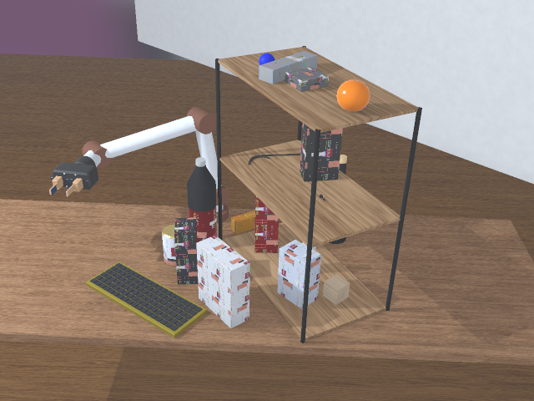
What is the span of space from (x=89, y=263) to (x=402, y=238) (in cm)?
101.3

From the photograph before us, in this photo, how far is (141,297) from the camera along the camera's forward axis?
5.780 feet

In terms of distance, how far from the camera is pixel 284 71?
5.171 feet

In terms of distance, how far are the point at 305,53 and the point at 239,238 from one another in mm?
669

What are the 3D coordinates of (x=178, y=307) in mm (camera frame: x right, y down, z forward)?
(-245, 298, 1734)

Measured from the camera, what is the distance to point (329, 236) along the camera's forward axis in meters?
1.528

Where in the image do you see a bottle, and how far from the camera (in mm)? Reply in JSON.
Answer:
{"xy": [202, 200], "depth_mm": 1879}

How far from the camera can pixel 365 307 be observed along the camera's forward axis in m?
1.761

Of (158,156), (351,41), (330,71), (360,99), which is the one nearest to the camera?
(360,99)

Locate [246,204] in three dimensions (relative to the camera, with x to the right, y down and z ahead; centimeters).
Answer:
(-12.9, 2.4, 393.3)

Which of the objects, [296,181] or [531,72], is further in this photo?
[531,72]

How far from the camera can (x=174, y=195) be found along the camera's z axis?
4000 mm

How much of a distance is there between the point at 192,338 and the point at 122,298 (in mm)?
252

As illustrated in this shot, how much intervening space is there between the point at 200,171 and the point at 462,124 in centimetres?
308.4

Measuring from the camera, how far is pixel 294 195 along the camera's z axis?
1693mm

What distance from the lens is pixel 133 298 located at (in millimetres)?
1758

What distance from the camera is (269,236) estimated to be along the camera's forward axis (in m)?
1.943
